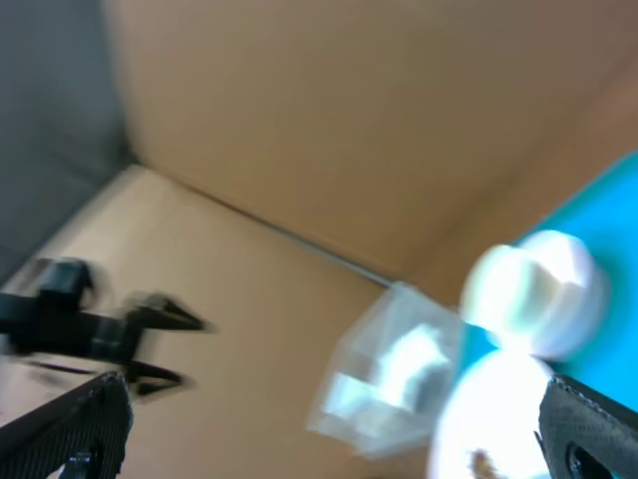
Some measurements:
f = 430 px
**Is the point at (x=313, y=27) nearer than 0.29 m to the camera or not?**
no

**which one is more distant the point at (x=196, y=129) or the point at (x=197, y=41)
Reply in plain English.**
That's the point at (x=196, y=129).

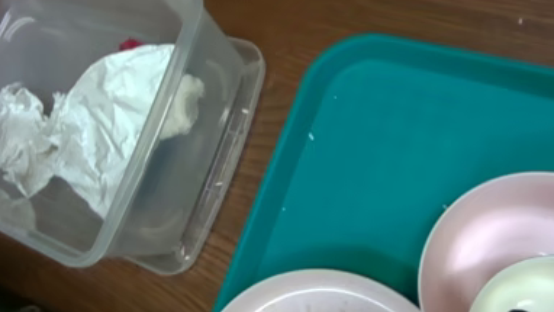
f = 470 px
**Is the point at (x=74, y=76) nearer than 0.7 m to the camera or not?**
yes

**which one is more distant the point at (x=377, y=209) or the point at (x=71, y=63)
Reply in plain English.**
That's the point at (x=71, y=63).

